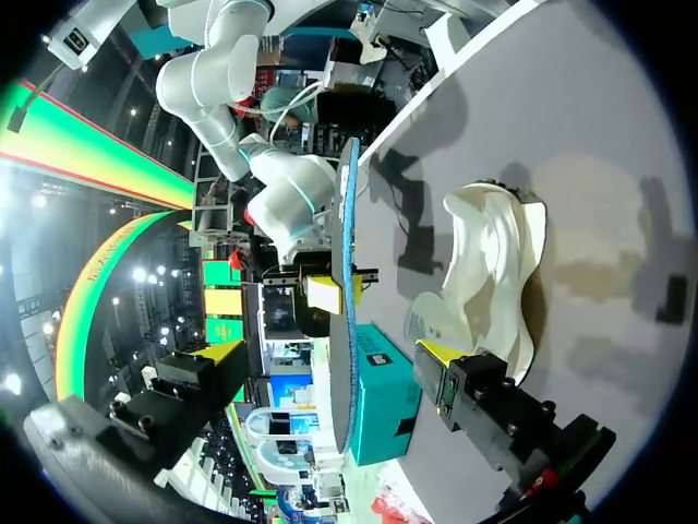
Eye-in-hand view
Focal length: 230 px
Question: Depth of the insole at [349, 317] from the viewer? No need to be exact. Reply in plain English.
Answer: Its depth is about 15 centimeters.

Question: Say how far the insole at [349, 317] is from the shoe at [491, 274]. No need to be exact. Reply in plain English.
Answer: My estimate is 14 centimeters.

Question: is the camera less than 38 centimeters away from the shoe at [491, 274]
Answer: Yes.

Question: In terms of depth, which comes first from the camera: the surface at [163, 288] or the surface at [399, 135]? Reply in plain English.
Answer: The surface at [399, 135], it seems.

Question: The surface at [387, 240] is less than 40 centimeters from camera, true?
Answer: No.

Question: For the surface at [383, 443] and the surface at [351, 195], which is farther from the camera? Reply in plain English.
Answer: That would be the surface at [383, 443].

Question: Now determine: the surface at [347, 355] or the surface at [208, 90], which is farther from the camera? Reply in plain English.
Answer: The surface at [208, 90] is the more distant one.

